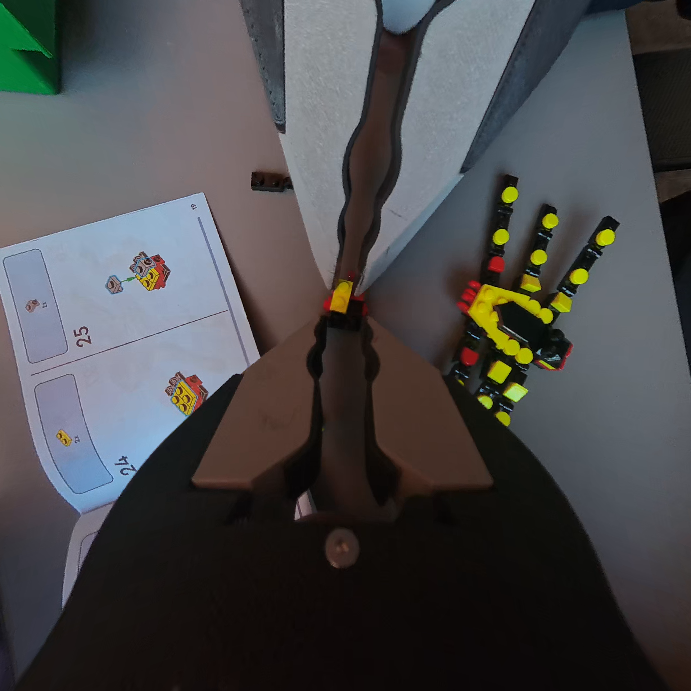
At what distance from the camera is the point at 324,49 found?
81 mm

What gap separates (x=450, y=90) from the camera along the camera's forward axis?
8.5 cm

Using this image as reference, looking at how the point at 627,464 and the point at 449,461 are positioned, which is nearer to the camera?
the point at 449,461

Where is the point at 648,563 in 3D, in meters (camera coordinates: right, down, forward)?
(0.177, 0.127, 0.169)

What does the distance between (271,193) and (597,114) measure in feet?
0.681

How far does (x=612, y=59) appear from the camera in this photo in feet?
0.601

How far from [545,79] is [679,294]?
17.3 cm

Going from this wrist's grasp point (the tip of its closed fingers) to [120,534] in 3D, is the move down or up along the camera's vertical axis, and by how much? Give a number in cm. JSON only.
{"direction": "down", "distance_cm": 5.1}

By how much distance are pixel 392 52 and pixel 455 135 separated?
3.86 inches

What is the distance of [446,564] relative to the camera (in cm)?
4.8

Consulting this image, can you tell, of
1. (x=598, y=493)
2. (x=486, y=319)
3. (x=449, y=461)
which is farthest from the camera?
(x=598, y=493)

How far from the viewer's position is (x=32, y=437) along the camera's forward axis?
0.130 meters

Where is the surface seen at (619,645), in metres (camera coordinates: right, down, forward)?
(0.040, 0.044, 0.043)

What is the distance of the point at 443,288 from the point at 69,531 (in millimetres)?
223

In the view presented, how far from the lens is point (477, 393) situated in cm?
14.9

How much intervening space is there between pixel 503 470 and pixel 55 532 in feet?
0.639

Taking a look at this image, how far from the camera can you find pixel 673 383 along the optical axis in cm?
17.7

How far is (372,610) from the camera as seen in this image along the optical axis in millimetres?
43

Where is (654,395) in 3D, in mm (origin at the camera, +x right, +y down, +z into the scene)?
(187, 30, 176)

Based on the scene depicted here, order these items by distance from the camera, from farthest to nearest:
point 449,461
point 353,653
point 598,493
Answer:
point 598,493, point 449,461, point 353,653

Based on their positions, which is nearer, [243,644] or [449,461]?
[243,644]

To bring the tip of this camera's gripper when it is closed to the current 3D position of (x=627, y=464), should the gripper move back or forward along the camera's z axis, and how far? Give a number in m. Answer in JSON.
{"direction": "forward", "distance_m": 0.019}

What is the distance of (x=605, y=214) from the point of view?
0.178 meters

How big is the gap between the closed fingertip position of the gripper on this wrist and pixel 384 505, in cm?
10.1

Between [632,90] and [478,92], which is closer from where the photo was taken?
[478,92]

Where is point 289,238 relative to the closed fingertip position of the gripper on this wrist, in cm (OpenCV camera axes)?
(-3.0, -4.3, 0.4)

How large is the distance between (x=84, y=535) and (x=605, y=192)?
1.084 ft
